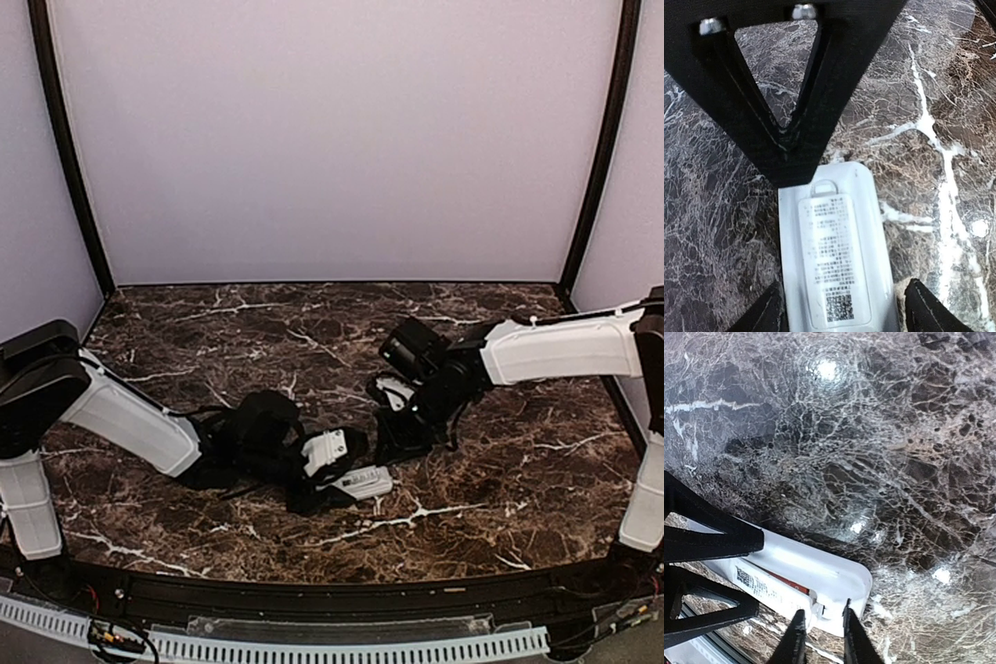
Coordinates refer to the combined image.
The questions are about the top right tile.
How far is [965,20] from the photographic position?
8.81 inches

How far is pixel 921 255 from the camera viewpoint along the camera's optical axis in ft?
0.36

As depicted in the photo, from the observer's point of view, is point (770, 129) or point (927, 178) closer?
point (770, 129)

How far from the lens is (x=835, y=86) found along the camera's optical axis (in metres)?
0.06

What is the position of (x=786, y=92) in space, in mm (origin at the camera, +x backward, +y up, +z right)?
(-174, 56, -34)

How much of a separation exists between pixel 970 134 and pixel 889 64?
3.48 inches

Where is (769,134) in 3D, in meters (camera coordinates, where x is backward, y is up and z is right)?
(-0.080, 0.011, -0.021)

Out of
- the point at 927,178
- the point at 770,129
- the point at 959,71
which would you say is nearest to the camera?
the point at 770,129

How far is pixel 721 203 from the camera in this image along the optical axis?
134 mm

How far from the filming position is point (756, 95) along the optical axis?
8.4cm

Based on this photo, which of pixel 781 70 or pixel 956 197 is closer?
pixel 956 197

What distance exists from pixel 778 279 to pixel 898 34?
23.2 centimetres

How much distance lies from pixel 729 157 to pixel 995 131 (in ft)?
0.62

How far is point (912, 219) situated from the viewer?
0.393 feet

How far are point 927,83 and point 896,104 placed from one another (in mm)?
37

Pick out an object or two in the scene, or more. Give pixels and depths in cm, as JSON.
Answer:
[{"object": "printed label", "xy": [827, 252], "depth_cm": 9.2}]

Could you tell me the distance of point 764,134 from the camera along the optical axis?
0.07 metres

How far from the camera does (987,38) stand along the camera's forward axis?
20.3 cm
